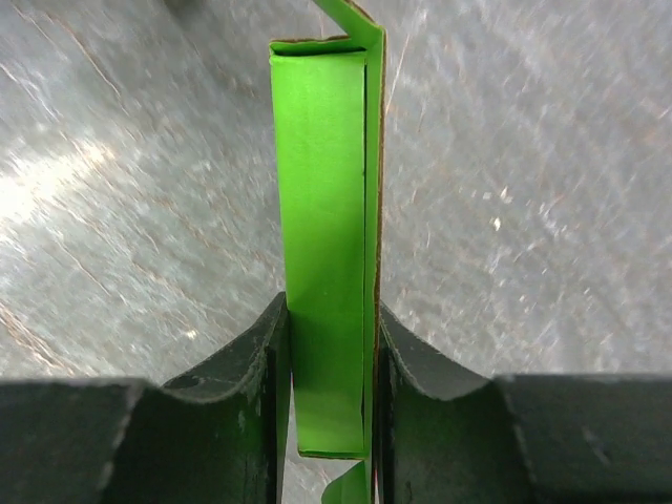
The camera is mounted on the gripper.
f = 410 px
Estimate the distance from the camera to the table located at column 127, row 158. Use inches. 8.5
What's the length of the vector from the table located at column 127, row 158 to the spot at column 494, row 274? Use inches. 10.3
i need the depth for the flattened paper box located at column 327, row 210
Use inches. 4.2
